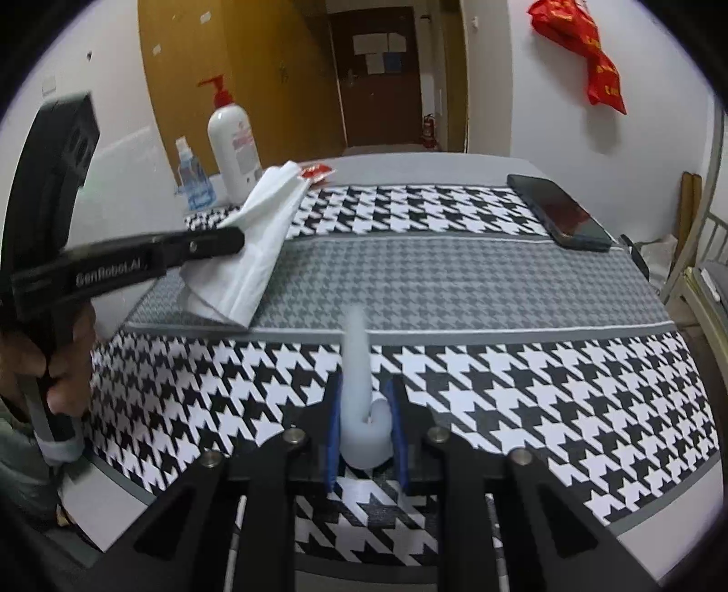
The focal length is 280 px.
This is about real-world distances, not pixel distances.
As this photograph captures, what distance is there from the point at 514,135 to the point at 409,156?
914mm

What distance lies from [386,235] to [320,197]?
131mm

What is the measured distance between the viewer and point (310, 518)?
0.096 meters

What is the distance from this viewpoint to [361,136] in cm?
323.3

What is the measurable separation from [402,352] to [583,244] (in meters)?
0.210

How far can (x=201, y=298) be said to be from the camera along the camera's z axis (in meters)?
0.152

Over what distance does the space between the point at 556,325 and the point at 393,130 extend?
3.812 meters

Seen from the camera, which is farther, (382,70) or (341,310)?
(382,70)

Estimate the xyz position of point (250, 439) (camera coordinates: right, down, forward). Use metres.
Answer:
(-0.059, 0.067, 0.125)

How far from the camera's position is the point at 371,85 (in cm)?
268.6

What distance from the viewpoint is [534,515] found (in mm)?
42

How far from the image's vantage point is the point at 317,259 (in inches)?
8.92

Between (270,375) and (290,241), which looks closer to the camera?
(270,375)

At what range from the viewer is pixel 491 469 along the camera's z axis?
0.213ft

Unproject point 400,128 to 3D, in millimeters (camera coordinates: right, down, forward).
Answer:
(469, -2387, 3088)

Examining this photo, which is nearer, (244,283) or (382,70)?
(244,283)

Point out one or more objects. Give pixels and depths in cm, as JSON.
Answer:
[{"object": "black phone", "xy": [560, 212], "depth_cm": 23.3}, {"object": "tissue", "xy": [260, 255], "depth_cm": 17.4}, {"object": "white foam strip", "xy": [357, 364], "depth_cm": 12.1}]

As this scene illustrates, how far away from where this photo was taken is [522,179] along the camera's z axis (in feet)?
0.972
